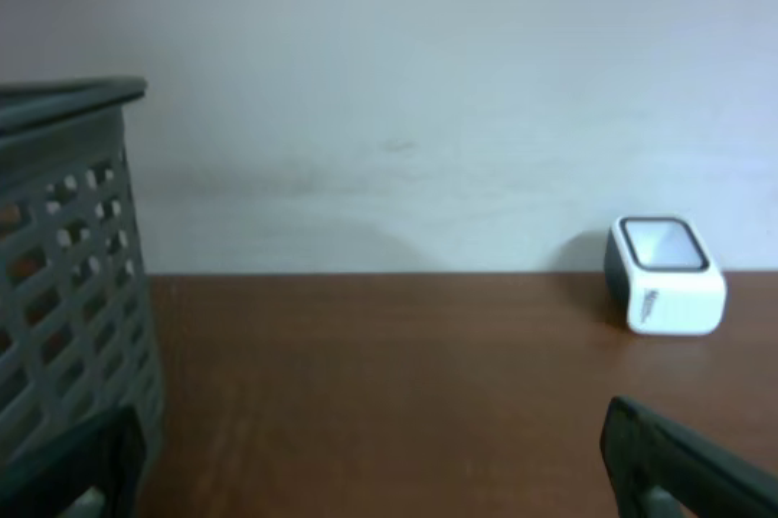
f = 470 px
Say whether the basket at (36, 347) is less than 10 centimetres from the pincer tips. Answer yes or no.
no
